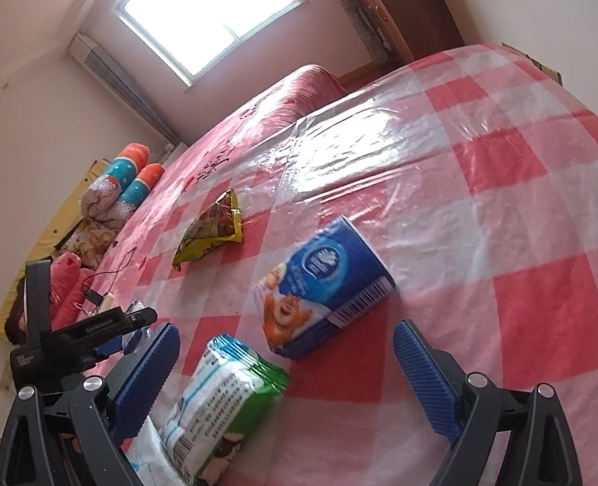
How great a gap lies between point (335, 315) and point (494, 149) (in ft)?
0.501

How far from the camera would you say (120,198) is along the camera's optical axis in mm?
1706

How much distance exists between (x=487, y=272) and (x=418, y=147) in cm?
12.0

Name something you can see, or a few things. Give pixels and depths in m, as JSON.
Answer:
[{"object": "green wipes pack", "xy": [227, 405], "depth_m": 0.127}]

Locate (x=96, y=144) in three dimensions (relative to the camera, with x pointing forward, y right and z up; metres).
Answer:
(2.129, -2.050, 1.021)

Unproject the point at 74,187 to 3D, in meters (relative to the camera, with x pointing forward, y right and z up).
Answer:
(1.869, -2.039, 0.521)

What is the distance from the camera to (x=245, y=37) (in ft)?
6.432

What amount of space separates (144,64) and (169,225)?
2.869 metres

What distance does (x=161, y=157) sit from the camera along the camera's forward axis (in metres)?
2.468

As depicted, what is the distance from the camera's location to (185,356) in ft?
0.694

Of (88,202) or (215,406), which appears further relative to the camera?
(88,202)

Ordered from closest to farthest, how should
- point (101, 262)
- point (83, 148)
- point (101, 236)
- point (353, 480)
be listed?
1. point (353, 480)
2. point (101, 262)
3. point (101, 236)
4. point (83, 148)

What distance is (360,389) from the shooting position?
11.8 cm

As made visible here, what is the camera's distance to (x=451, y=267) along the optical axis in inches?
4.99

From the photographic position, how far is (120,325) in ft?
0.651

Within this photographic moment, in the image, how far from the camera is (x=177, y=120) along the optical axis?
2635 mm

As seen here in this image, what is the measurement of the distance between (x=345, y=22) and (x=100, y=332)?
2546 mm

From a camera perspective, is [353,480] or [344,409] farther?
[344,409]
